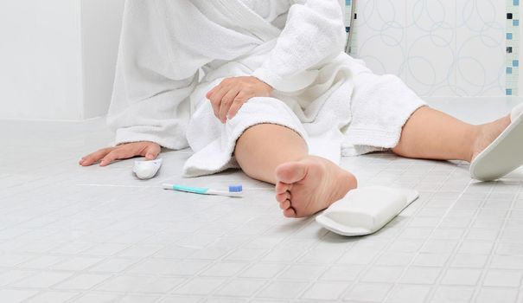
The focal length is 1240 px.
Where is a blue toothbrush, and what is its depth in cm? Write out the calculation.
Location: (207, 190)
Endpoints: (162, 185), (242, 192)
Apparent size = √((242 - 162)² + (192 - 185)²) = 80 px
Physical size ≈ 18.2 cm
Distance from the camera = focal length · physical size / apparent size = 1240 · 18.2 / 80 = 282.1 cm
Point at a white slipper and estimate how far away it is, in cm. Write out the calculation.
Location: (366, 209)
Endpoints: (321, 224), (418, 193)
Apparent size = √((418 - 321)² + (224 - 193)²) = 102 px
Physical size ≈ 20.2 cm
Distance from the camera = focal length · physical size / apparent size = 1240 · 20.2 / 102 = 245.6 cm
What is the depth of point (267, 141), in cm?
290.4
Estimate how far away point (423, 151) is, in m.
3.159
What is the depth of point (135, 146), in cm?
339.5
